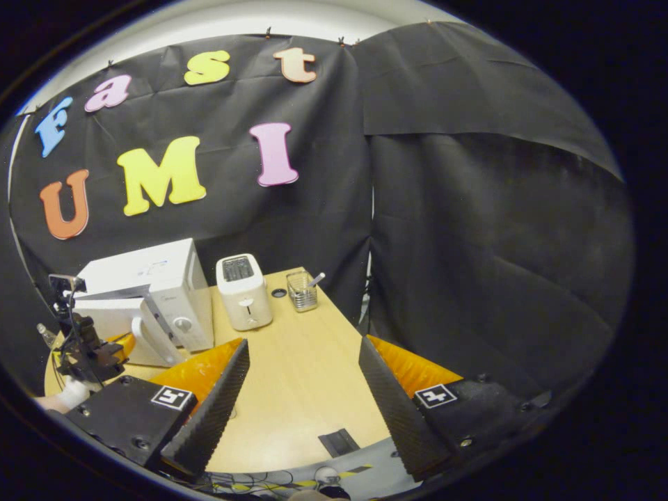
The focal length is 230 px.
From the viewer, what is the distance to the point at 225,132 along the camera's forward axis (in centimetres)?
69.8

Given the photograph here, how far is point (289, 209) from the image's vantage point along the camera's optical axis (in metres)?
0.929

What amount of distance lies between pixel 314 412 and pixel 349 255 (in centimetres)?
89.1

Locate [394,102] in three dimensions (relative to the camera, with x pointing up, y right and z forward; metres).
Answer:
(0.697, 0.289, 0.704)

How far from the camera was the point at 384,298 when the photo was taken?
1191 millimetres

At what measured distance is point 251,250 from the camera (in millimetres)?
915

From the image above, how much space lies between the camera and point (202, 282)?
1.970 ft

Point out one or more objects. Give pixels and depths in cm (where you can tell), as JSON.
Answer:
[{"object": "toaster", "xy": [242, 281], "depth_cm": 55.5}, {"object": "microwave", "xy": [161, 275], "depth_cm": 38.3}, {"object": "wire utensil holder", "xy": [301, 291]}, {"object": "wooden table", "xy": [293, 395], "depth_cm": 37.8}]

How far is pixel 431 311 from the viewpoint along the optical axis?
2.901 feet

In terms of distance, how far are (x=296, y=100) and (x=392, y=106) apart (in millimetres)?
418

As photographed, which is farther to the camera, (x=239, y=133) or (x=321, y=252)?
(x=321, y=252)

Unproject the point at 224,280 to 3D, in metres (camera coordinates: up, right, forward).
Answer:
(-0.095, -0.308, 0.562)

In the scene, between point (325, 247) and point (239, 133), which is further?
point (325, 247)

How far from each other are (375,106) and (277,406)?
49.24 inches

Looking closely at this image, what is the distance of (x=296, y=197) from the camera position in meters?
0.925

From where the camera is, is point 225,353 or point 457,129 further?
point 457,129

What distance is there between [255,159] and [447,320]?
1100mm

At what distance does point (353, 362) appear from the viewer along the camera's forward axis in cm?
48.0
